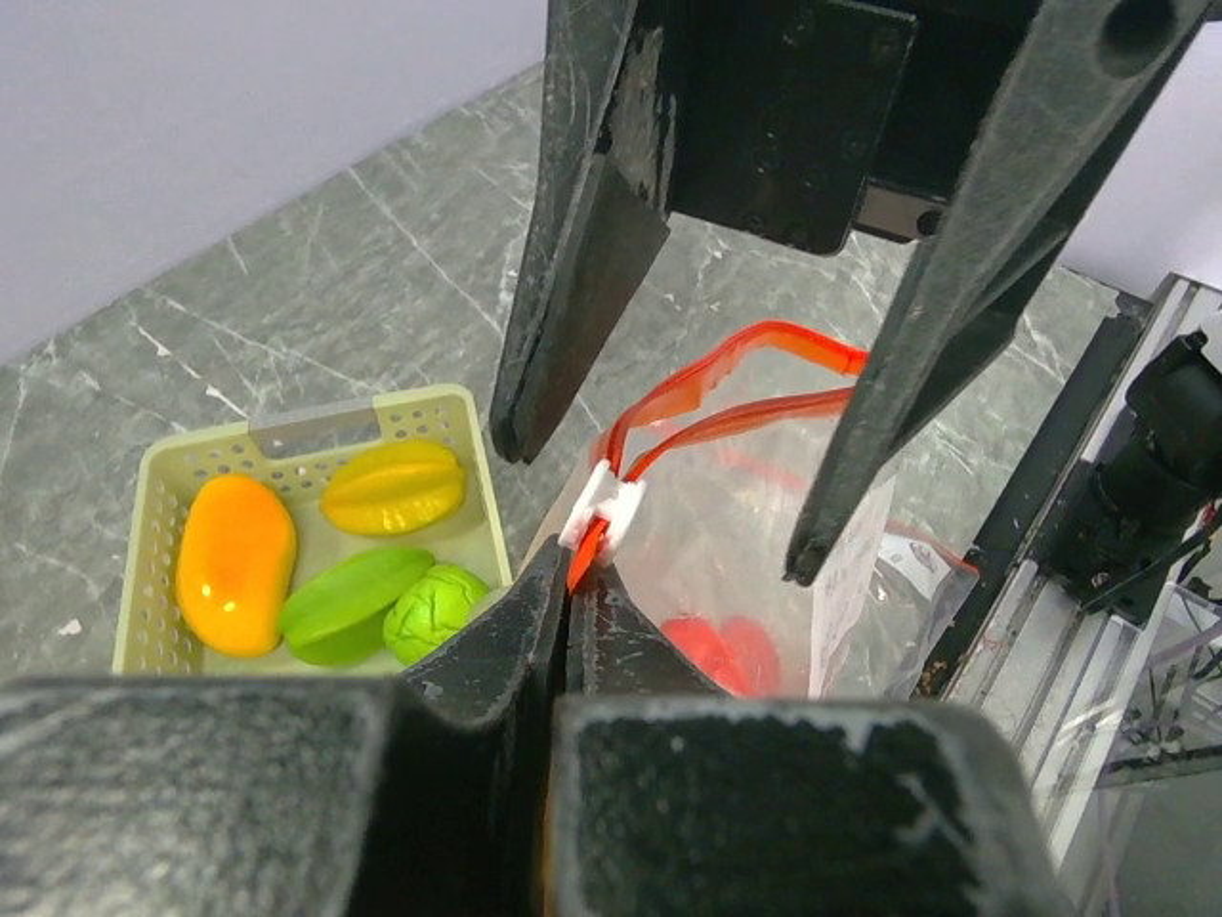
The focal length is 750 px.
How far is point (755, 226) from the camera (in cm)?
16.4
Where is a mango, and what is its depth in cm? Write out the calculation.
Pixel: (239, 535)
Opposite edges: (218, 651), (251, 480)
Apparent size = √((251 - 218)² + (651 - 480)²) = 174 px
Physical size ≈ 11.1 cm
Distance = focal length · physical size / apparent size = 750 · 11.1 / 174 = 47.8 cm
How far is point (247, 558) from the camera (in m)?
0.457
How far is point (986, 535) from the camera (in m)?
0.535
